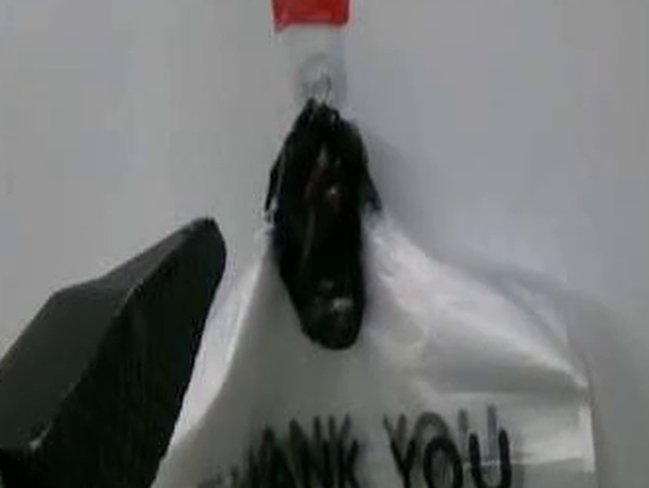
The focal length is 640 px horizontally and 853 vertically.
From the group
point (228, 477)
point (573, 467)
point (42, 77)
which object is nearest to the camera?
point (573, 467)

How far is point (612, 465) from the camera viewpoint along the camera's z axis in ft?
1.261

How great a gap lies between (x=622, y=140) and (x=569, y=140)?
0.033m

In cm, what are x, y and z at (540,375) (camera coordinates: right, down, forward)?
(12.6, 5.8, 36.0)

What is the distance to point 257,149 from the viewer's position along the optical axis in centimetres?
47.9

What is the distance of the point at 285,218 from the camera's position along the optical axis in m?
0.430

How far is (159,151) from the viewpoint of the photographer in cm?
51.2

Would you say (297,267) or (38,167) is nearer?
(297,267)

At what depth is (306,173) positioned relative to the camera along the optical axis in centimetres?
41.6

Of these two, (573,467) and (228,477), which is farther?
(228,477)

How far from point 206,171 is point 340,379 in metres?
0.158

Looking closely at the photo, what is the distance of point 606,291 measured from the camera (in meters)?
0.384

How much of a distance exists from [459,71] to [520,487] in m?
0.203

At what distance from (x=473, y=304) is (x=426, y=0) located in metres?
0.159

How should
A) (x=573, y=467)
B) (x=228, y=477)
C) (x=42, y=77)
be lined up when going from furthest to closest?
(x=42, y=77), (x=228, y=477), (x=573, y=467)

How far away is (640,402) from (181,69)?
0.374m

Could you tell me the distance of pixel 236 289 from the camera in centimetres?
44.0

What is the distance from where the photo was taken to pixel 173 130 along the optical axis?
507mm

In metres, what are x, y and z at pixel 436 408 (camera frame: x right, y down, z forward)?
(0.068, 0.075, 0.383)

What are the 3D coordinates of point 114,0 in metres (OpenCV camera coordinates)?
(-0.162, -0.143, 0.526)

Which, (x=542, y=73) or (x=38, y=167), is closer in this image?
(x=542, y=73)

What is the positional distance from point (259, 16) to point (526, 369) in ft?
0.884

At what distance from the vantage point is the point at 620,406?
382mm
